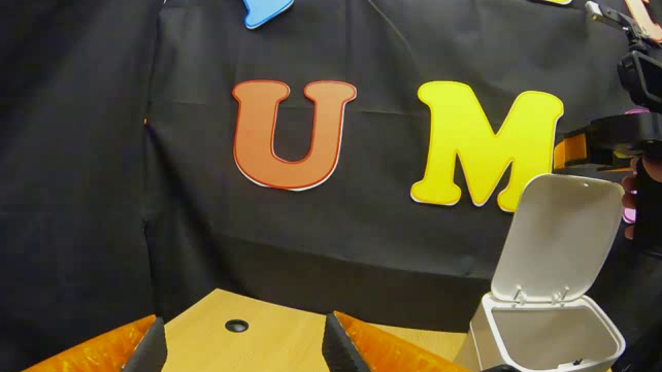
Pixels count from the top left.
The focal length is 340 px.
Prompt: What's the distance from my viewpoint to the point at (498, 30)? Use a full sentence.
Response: From the lens, the point at (498, 30) is about 635 mm away.

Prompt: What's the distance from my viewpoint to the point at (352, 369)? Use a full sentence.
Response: From the lens, the point at (352, 369) is about 104 mm away.

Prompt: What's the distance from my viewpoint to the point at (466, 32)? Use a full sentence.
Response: From the lens, the point at (466, 32) is about 660 mm away.

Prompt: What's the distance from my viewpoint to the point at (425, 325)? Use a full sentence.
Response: From the lens, the point at (425, 325) is about 733 mm away.

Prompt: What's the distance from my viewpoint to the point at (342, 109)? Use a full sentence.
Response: From the lens, the point at (342, 109) is about 743 mm away.

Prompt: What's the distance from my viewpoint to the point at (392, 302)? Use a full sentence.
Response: From the lens, the point at (392, 302) is about 739 mm away.

